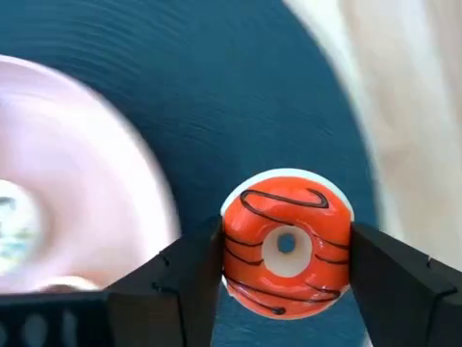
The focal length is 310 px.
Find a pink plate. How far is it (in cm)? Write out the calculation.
Pixel: (60, 145)
Opposite edges: (63, 74), (63, 276)
Size in the image = 276 - 74 = 202 px
Actual size: about 10.5 cm
Distance = focal length * actual size / size in the image = 310 * 10.5 / 202 = 16.1 cm
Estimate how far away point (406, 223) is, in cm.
17.2
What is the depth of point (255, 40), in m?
0.167
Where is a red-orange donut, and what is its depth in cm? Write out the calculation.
Pixel: (287, 284)
Opposite edges: (225, 243), (348, 243)
Size in the image = 348 - 225 = 123 px
Actual size: about 3.8 cm
Distance = focal length * actual size / size in the image = 310 * 3.8 / 123 = 9.6 cm
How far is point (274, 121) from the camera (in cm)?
16.8
